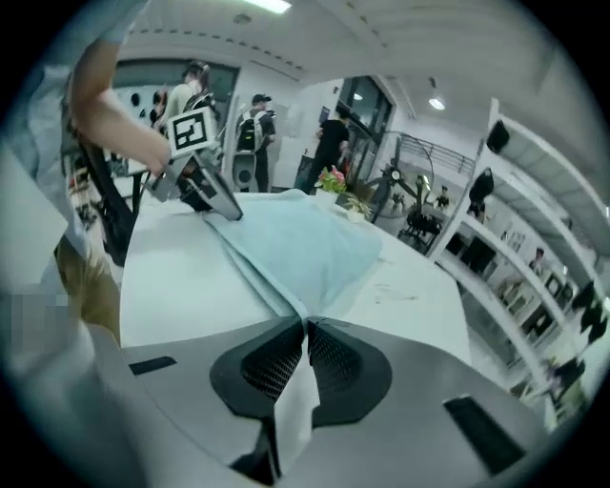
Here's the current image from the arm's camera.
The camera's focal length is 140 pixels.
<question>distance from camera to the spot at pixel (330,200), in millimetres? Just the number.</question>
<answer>484</answer>
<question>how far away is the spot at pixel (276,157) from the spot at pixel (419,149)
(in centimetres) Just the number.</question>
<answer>611.3</answer>
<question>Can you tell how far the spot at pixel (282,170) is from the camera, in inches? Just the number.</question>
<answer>106.0</answer>
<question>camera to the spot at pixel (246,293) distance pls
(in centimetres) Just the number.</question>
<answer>15.6</answer>
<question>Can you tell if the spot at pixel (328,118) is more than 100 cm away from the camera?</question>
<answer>Yes.</answer>
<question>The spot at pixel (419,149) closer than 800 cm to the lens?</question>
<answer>Yes.</answer>
